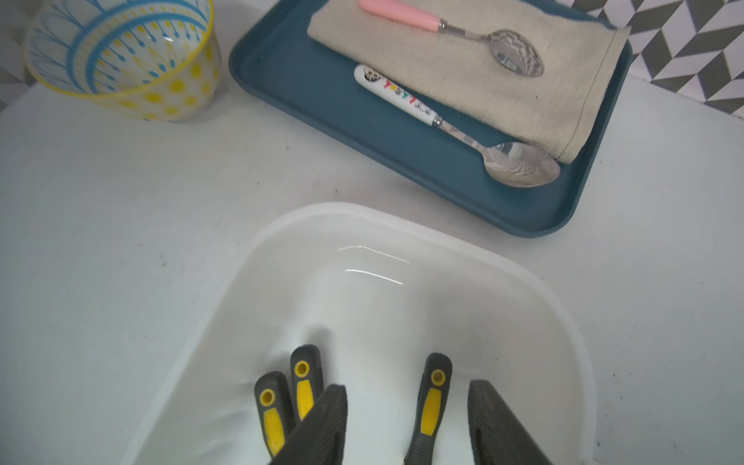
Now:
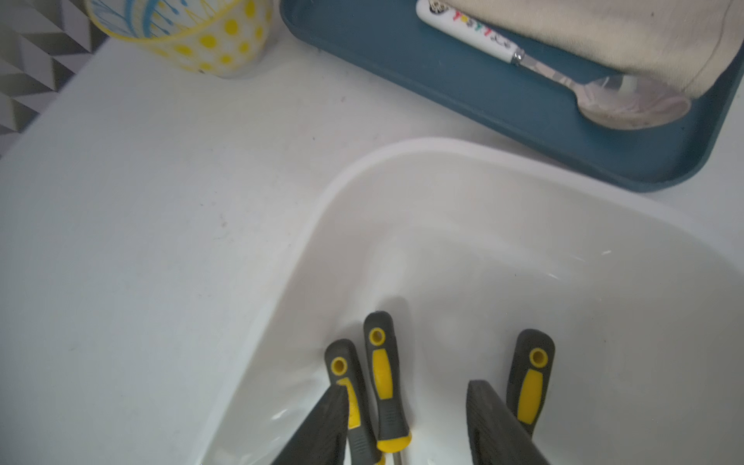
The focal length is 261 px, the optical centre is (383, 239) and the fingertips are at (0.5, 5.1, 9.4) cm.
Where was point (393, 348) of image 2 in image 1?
[317, 378]
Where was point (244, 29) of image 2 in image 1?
[191, 87]
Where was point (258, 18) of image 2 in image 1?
[205, 77]
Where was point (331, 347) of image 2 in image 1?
[261, 380]
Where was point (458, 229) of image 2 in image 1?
[380, 267]
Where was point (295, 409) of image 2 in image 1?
[222, 442]
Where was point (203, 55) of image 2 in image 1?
[148, 108]
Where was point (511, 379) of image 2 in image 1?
[418, 397]
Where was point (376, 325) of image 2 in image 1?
[301, 358]
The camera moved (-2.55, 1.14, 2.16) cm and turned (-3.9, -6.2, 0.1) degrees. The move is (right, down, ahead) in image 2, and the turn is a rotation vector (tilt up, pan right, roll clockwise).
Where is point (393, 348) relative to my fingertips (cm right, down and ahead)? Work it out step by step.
Match in image 1: (317, 378)
Lens distortion: small
Without the rotation = (317, 378) rotated by (3.9, 6.2, -0.1) degrees = (348, 353)
Parallax in x = 348 − 393 = -45 px
Pixels from centre = 348 − 383 = -35 px
Depth = (focal length × move right − pixels from centre × move ahead) / parallax = (261 × (-2.55) − (-35) × 2.16) / (-45) = (-665.55 − (-75.6)) / (-45) = -589.95 / (-45) = 13.1 cm
Right of the camera ≈ 0.5 cm
Down from the camera ≈ 5.1 cm
Offset = (right, down, depth) − fingertips = (0.5, 5.1, 13.1) − (0.5, 5.1, 9.4) = (0.0, 0.0, 3.7) cm
Would closing now pinch that exact spot? no
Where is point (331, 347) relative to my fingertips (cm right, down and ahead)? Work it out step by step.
Match in image 1: (261, 380)
Lens distortion: small
Without the rotation = (261, 380) rotated by (3.9, 6.2, -0.1) degrees = (297, 353)
Parallax in x = 297 − 331 = -34 px
Pixels from centre = 297 − 383 = -86 px
Depth = (focal length × move right − pixels from centre × move ahead) / parallax = (261 × (-2.55) − (-86) × 2.16) / (-34) = (-665.55 − (-185.76)) / (-34) = -479.79 / (-34) = 14.1 cm
Right of the camera ≈ -2.9 cm
Down from the camera ≈ 5.5 cm
Offset = (right, down, depth) − fingertips = (-2.9, 5.5, 14.1) − (0.5, 5.1, 9.4) = (-3.4, 0.4, 4.7) cm
Would closing now pinch that exact spot? no
